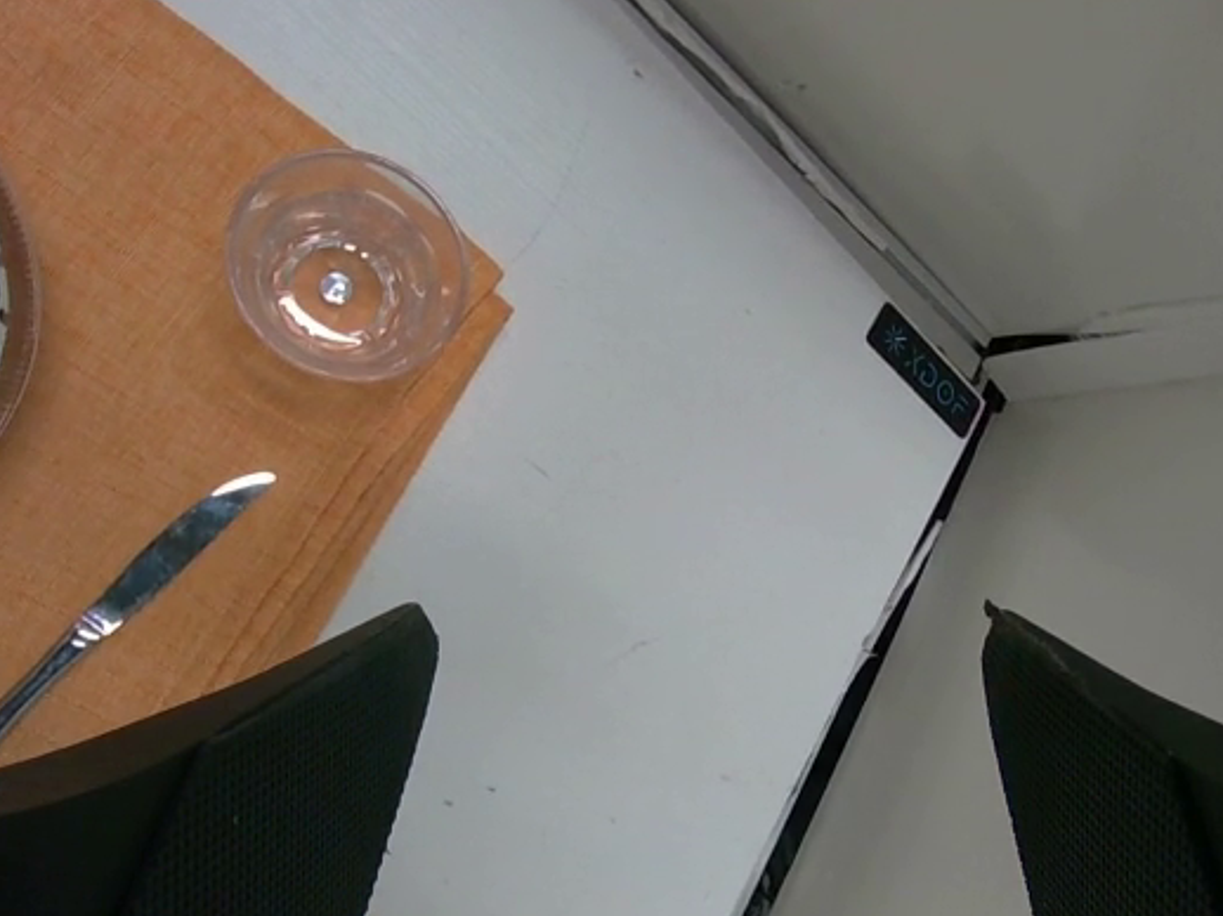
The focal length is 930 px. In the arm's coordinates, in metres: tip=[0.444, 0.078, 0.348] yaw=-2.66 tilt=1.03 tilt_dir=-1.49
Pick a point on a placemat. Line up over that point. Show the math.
Placemat: at (133, 128)
Where the gripper would land: (341, 568)
Gap right in the image ≈ -0.084 m
Gap up in the image ≈ 0.180 m
Image right, in the arm's axes = (cos(yaw), sin(yaw)) = (cos(-2.66), sin(-2.66)) = (-0.886, -0.463)
Image up, in the arm's axes = (-sin(yaw), cos(yaw)) = (0.463, -0.886)
Move = gap right × image right + gap up × image up = -0.084 × (-0.886, -0.463) + 0.180 × (0.463, -0.886) = (0.158, -0.121) m
Target = tip + move = (0.444, 0.078) + (0.158, -0.121) = (0.602, -0.043) m
Length of the move = √(0.158² + (-0.121)²) = 0.199 m
Lined up already (within 0.02 m)? 0.199 ≥ 0.02, so no
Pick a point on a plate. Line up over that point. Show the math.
Plate: at (12, 263)
Where the gripper would land: (341, 568)
Gap right in the image ≈ -0.119 m
Gap up in the image ≈ 0.112 m
Image right, in the arm's axes = (cos(yaw), sin(yaw)) = (cos(-2.66), sin(-2.66)) = (-0.886, -0.463)
Image up, in the arm's axes = (-sin(yaw), cos(yaw)) = (0.463, -0.886)
Move = gap right × image right + gap up × image up = -0.119 × (-0.886, -0.463) + 0.112 × (0.463, -0.886) = (0.157, -0.044) m
Target = tip + move = (0.444, 0.078) + (0.157, -0.044) = (0.601, 0.034) m
Length of the move = √(0.157² + (-0.044)²) = 0.163 m
Lined up already (within 0.02 m)? 0.163 ≥ 0.02, so no
